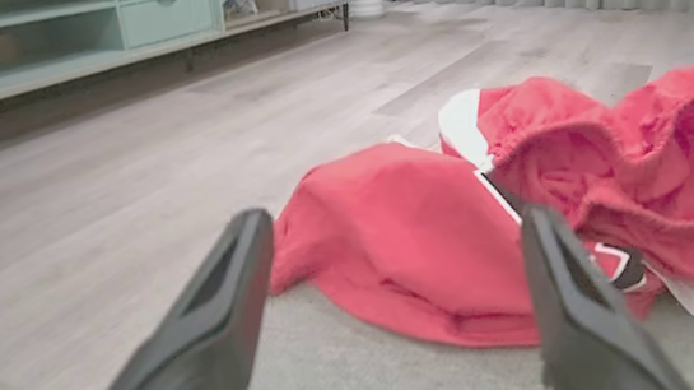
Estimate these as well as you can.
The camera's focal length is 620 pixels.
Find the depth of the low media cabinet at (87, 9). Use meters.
It's 1.932 m away.
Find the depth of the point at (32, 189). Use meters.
It's 1.517 m away.
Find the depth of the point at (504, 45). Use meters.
It's 2.725 m away.
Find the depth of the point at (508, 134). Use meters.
It's 0.321 m away.
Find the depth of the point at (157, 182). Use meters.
It's 1.517 m away.
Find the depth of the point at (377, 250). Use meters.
It's 0.321 m away.
